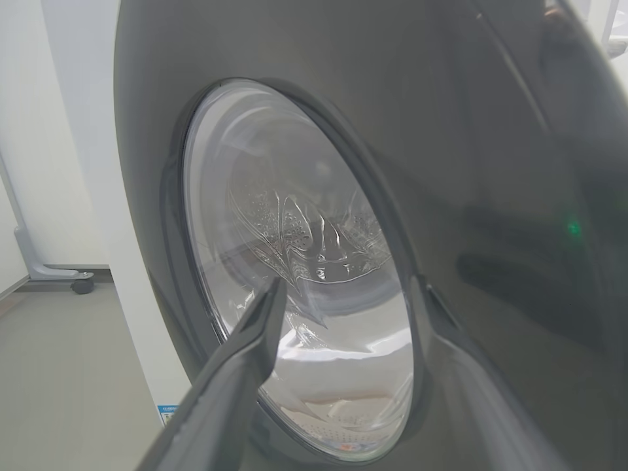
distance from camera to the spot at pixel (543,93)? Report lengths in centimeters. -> 7.4 centimeters
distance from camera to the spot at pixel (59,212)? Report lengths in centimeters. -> 102.1 centimeters
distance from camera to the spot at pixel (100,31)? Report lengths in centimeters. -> 32.9 centimeters
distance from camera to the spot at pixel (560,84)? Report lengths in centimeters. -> 7.3 centimeters
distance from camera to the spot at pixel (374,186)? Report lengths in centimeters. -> 11.4 centimeters
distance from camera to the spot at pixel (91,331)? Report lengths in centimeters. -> 91.9 centimeters
